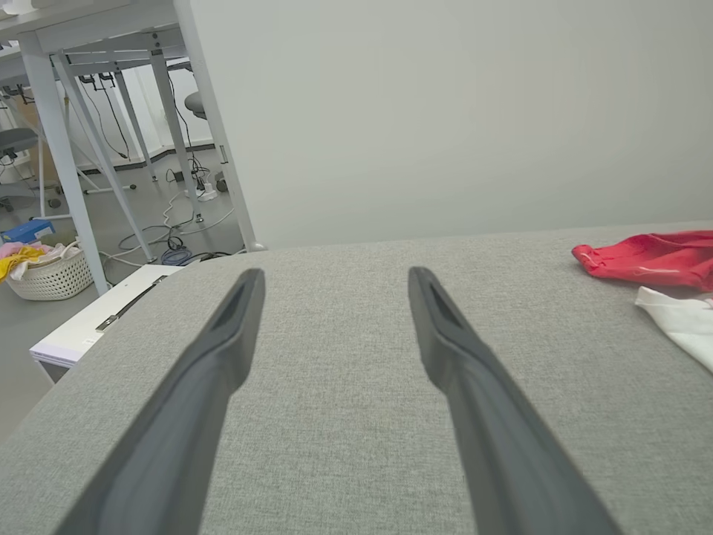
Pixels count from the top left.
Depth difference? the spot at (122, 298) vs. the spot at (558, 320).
roughly 19.2 in
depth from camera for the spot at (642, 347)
roughly 10.5 in
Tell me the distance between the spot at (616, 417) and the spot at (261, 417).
roughly 8.8 in
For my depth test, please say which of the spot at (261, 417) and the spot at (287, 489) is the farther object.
the spot at (261, 417)
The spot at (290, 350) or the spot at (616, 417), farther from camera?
the spot at (290, 350)
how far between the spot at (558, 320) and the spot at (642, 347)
roughly 2.1 in
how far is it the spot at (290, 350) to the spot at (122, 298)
roughly 26.7 in
